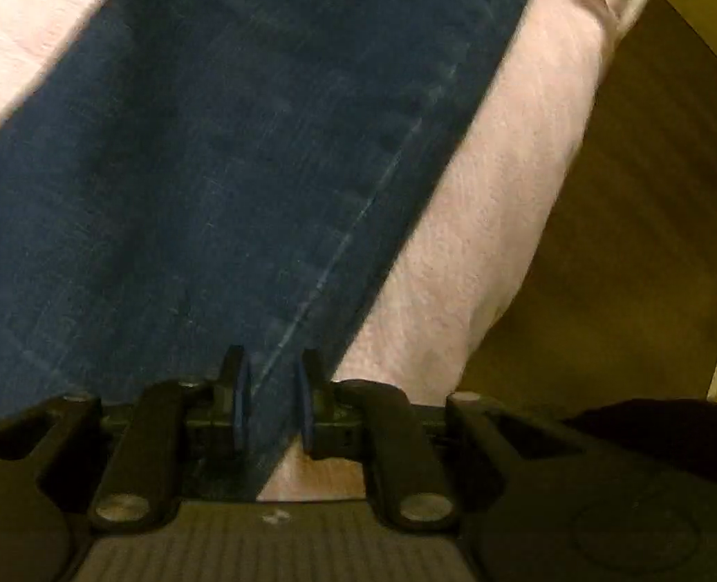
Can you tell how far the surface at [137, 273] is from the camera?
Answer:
Depth: 16.3cm.
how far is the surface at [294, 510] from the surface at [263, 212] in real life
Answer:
It's about 12.5cm.
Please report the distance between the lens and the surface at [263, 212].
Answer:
I'd say 17.5cm.
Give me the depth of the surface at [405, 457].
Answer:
Approximately 8.0cm.
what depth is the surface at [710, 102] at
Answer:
That's 130.8cm.
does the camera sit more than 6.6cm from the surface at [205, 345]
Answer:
Yes.
